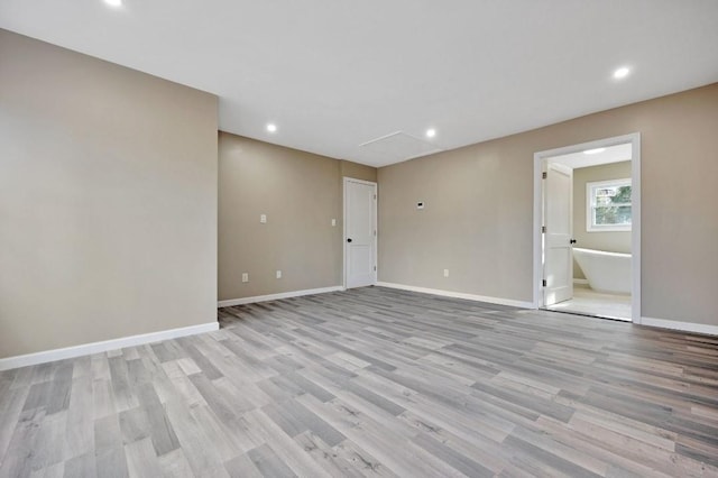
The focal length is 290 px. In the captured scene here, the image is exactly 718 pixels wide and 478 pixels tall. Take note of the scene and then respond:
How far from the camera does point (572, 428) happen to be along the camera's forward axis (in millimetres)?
1502

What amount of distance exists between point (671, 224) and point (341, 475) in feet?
13.6

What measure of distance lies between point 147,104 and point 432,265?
15.1 feet

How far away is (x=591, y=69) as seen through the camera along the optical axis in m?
2.67

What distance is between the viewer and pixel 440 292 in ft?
17.1

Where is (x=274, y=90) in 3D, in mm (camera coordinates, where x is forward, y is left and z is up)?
(3127, 909, 1595)

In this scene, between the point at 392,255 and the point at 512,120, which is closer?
the point at 512,120

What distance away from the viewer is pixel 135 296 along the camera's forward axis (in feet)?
8.98

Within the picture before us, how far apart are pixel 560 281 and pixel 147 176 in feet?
18.3

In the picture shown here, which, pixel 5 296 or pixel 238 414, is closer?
pixel 238 414

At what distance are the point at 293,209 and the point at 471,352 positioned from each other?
3.69 metres

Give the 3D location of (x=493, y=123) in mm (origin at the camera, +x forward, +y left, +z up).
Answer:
(3969, -1826, 1566)

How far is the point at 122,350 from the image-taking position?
259 centimetres

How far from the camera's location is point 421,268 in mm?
5539

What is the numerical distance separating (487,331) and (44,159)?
4317mm

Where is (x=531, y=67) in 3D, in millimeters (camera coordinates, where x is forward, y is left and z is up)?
(2662, -1573, 1563)

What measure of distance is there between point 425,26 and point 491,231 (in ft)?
10.7

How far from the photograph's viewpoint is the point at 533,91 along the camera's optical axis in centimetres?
309

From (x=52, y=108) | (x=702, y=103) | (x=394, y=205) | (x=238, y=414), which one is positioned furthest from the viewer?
(x=394, y=205)

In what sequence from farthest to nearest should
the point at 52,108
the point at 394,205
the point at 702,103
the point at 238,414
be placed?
the point at 394,205 > the point at 702,103 > the point at 52,108 > the point at 238,414

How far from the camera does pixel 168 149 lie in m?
2.94

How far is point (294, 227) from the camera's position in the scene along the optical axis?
5.14 m

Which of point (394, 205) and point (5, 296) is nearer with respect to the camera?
point (5, 296)
